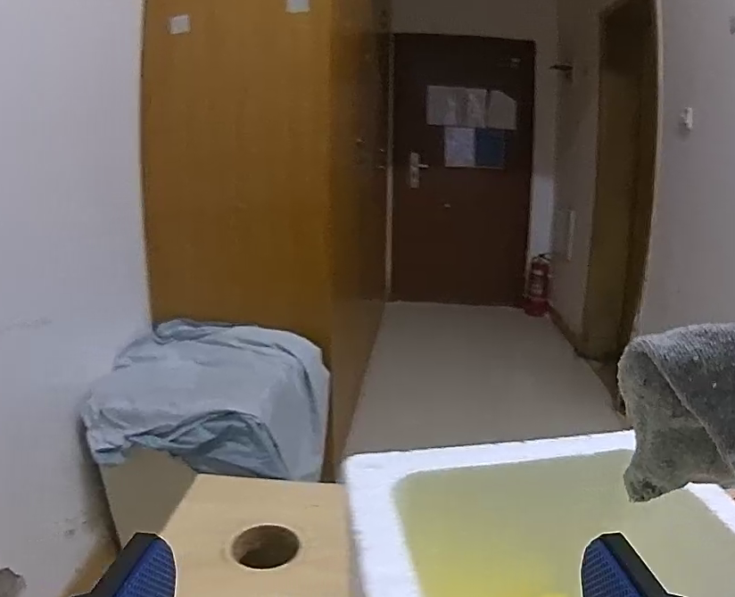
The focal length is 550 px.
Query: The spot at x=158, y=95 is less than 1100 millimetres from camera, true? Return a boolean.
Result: False
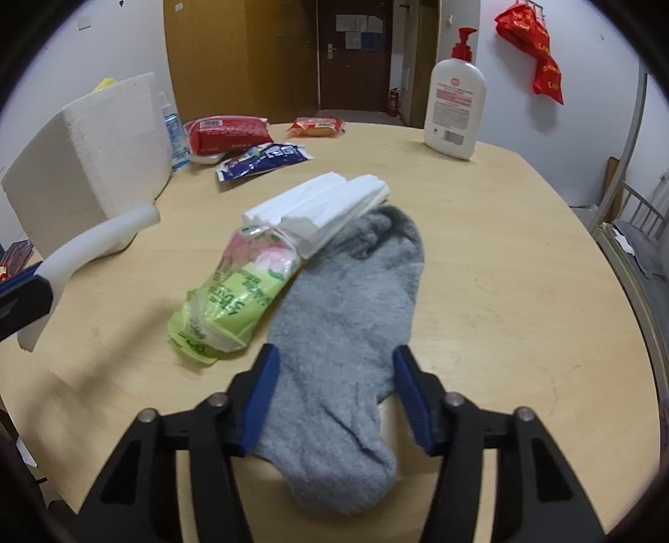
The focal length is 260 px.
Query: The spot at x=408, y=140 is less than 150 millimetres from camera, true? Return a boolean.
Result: False
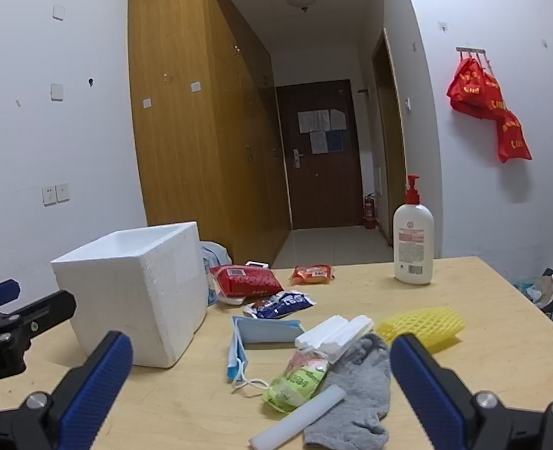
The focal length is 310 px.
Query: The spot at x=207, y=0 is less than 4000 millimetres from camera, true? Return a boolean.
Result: True
